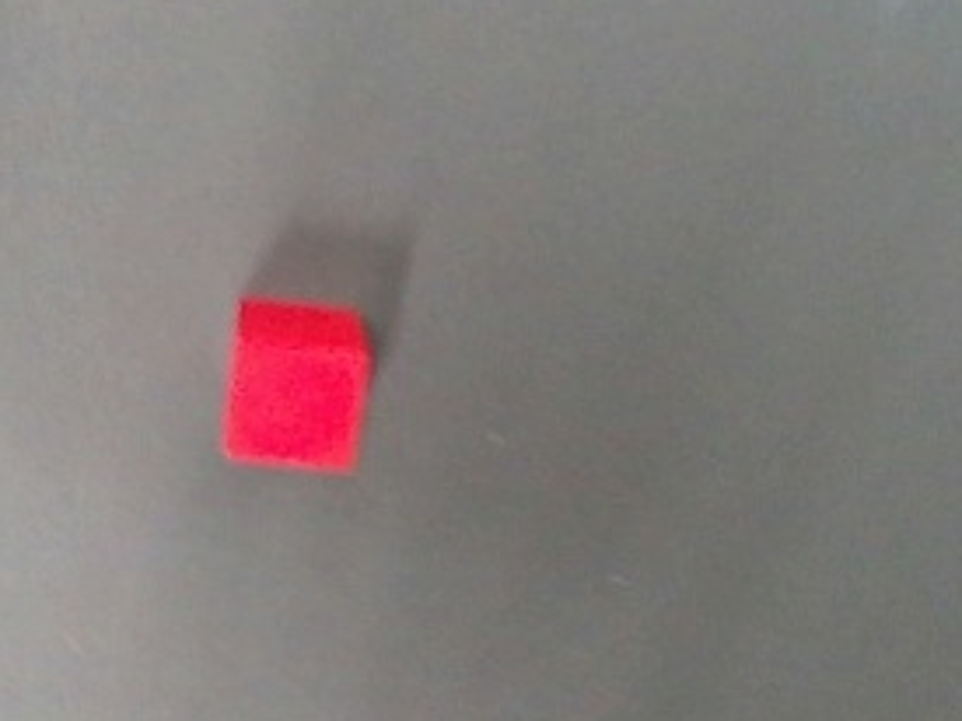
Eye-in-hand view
how wide is the red cube, more than 8 cm? (yes/no) Answer: no
